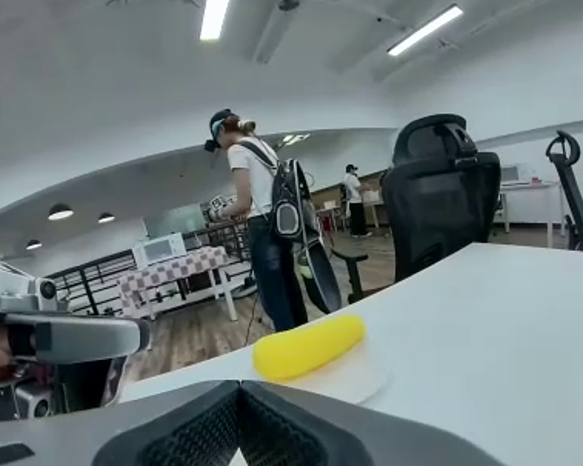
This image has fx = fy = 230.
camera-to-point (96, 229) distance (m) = 3.66
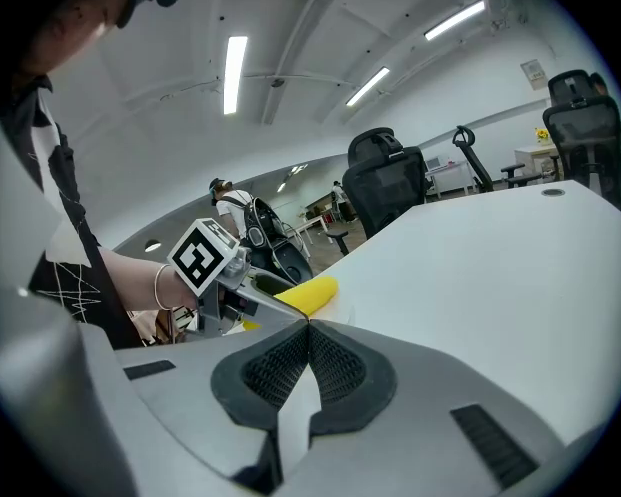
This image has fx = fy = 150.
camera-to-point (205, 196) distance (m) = 2.67
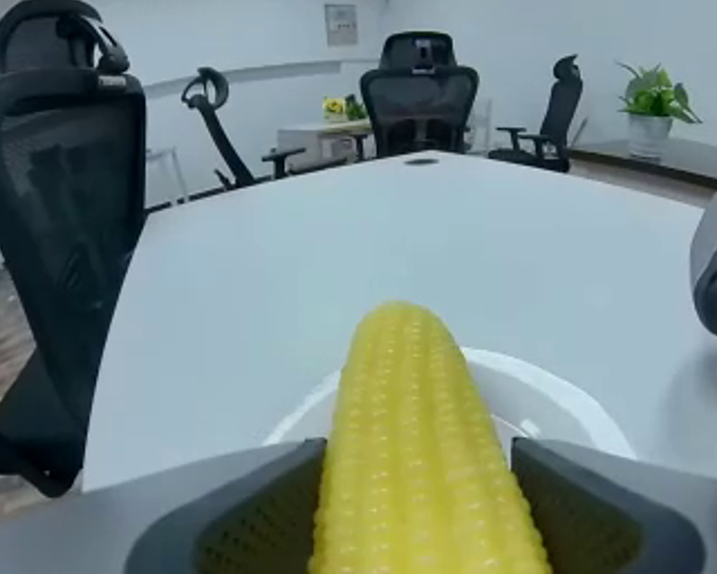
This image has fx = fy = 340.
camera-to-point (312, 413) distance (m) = 0.16
